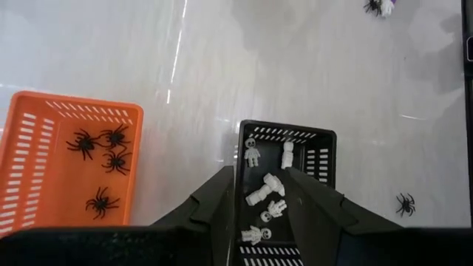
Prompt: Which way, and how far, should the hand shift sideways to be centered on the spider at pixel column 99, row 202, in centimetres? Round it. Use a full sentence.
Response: Centering the tool tip on the spider at pixel column 99, row 202 calls for a sideways translation of 16 cm left.

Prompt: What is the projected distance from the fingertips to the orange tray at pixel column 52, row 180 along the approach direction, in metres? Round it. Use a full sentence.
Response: Moving straight along its axis, the tool tip reaches the level of the orange tray at pixel column 52, row 180 after 0.13 m.

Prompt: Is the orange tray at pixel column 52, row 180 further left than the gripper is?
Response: Yes.

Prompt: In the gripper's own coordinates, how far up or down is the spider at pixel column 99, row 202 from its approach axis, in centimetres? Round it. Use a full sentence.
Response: The up/down offset of the spider at pixel column 99, row 202 from the tool axis, in the gripper frame, is 10 cm down.

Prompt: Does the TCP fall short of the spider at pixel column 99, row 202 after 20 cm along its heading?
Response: No.

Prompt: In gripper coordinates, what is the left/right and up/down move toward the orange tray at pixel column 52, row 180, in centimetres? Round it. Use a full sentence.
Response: In the gripper frame, pointing the fingers straight at the orange tray at pixel column 52, row 180 calls for a shift of 21 cm left and 8 cm down.

